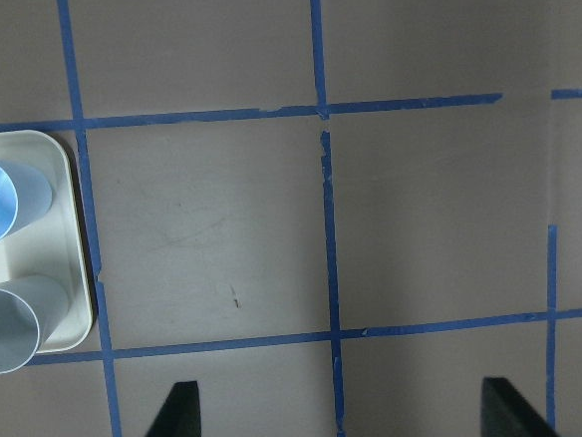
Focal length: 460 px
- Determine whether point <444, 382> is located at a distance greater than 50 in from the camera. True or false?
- false
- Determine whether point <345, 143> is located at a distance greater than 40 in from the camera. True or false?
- false
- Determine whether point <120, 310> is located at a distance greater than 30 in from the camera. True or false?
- false
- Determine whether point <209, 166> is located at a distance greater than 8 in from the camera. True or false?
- true
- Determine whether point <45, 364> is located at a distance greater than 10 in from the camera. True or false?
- true
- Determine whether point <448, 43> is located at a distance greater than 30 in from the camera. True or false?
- false
